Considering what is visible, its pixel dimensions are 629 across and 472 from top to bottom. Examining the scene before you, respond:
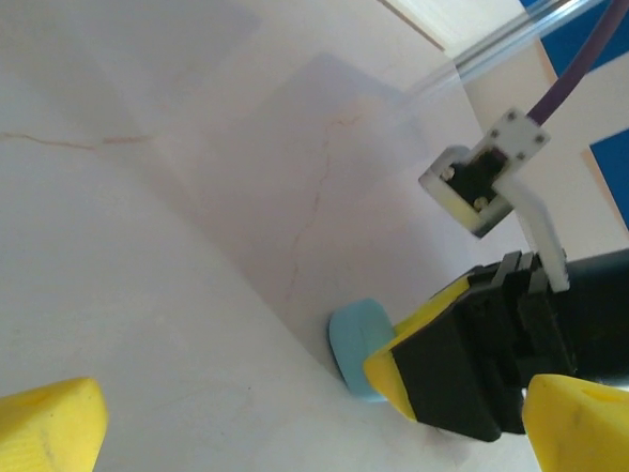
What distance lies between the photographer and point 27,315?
14.0 centimetres

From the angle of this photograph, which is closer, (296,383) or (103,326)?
(103,326)

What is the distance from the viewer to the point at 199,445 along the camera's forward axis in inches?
6.61

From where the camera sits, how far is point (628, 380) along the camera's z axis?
0.165 metres

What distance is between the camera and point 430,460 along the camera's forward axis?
10.97 inches

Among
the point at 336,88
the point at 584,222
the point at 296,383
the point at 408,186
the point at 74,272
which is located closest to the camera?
the point at 74,272

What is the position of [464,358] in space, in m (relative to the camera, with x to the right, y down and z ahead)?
(0.063, 0.051, 0.176)

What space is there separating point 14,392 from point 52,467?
0.072 meters

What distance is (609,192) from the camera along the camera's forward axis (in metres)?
0.662

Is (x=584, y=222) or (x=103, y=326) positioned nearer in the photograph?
(x=103, y=326)

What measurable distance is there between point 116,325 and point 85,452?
0.082 meters

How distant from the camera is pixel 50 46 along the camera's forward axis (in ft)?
0.603

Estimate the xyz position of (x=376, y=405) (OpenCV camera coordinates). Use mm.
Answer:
(38, 104, 258)

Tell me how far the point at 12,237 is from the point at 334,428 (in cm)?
17.6

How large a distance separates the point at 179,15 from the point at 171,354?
20.3 cm

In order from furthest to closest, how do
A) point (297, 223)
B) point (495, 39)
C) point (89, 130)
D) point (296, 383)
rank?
1. point (495, 39)
2. point (297, 223)
3. point (296, 383)
4. point (89, 130)

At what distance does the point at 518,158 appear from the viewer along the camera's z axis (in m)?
0.167

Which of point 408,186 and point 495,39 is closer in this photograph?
point 408,186

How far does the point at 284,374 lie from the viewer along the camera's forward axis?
0.214 m

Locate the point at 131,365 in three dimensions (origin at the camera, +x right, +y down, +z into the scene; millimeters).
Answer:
(-71, 50, 160)

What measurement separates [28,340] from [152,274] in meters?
0.053

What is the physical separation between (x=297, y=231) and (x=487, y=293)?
0.124 meters

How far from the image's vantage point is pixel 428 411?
19.0 cm
